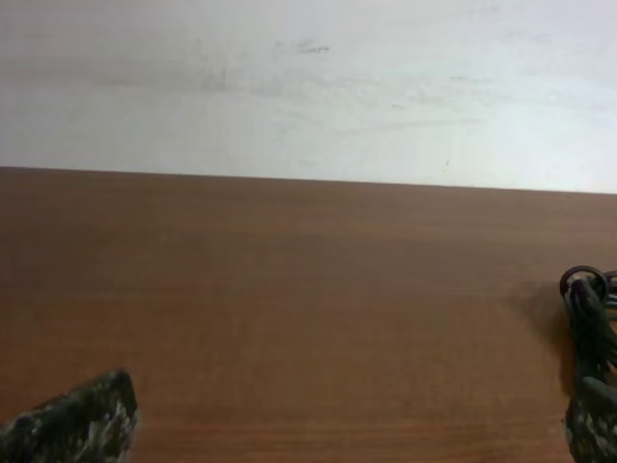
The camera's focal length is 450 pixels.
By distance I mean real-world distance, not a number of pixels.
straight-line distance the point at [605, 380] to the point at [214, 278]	0.333 m
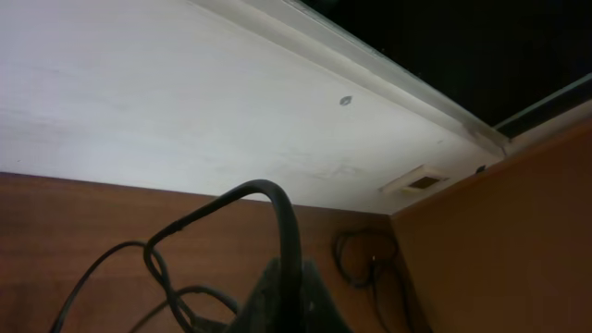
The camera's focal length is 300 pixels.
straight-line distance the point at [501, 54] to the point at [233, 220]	0.590 m
